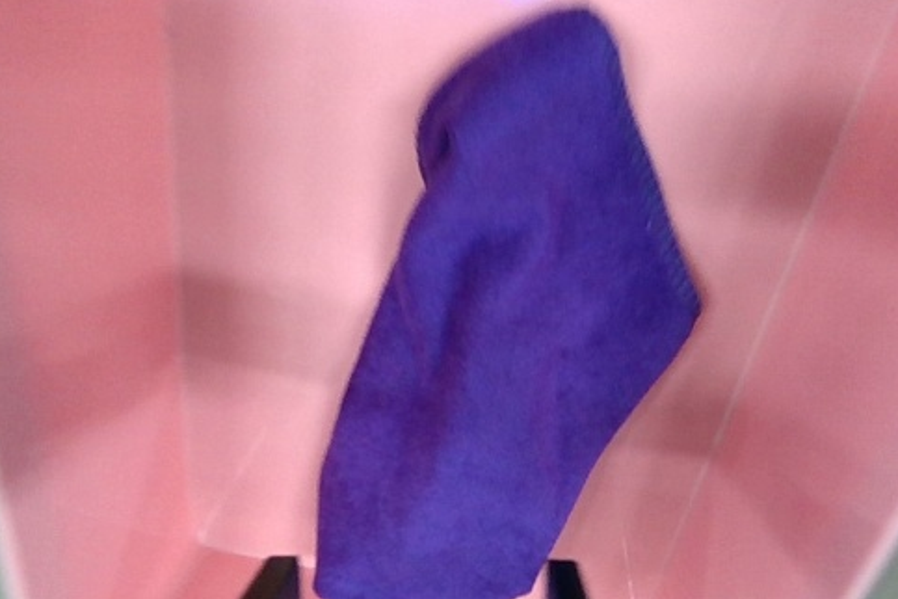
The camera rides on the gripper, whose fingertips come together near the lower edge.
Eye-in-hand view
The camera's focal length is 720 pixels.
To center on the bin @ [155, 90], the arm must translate left.
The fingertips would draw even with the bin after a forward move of 82 mm.
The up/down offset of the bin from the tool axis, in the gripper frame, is 130 mm up.
